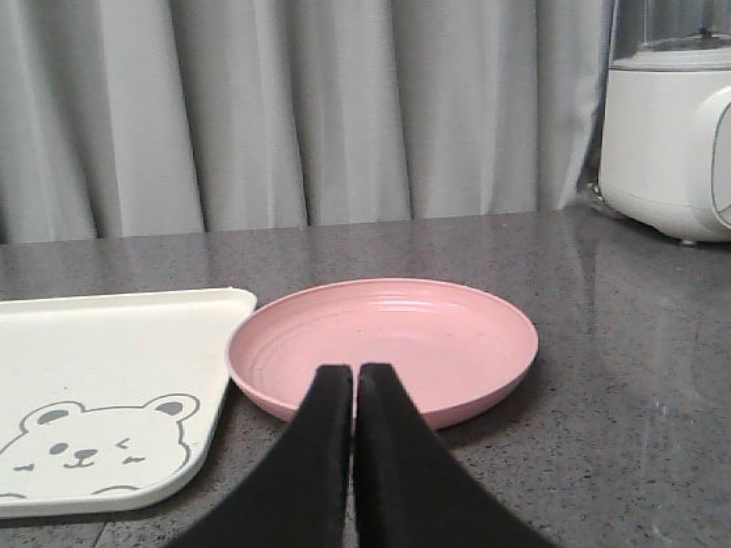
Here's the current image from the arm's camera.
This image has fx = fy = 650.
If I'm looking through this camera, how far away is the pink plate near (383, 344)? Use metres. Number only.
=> 0.457
